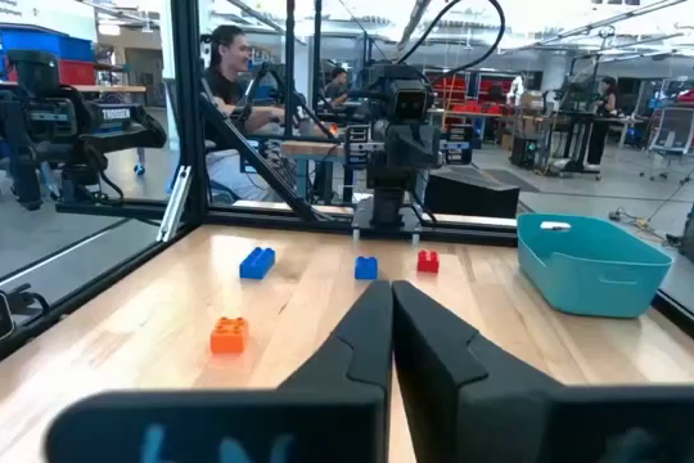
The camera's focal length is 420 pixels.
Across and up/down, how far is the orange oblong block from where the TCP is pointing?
13.8 cm to the left, 18.7 cm down
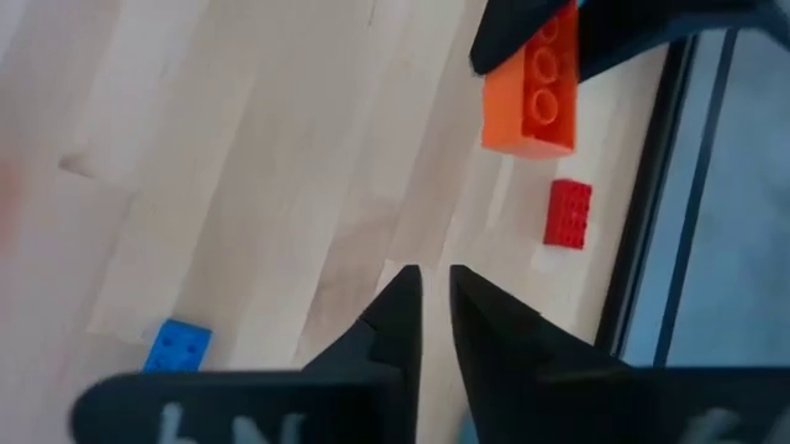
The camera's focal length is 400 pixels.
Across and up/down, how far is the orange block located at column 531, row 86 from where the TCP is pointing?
4.1 cm to the right, 5.1 cm up
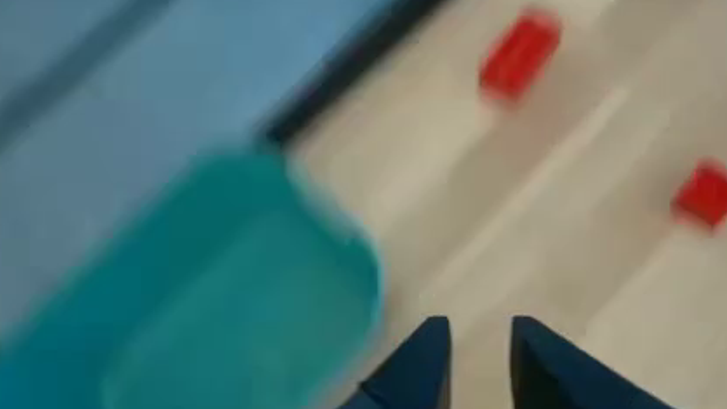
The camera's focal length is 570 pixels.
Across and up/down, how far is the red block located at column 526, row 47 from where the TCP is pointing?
6.2 cm to the right, 5.5 cm up
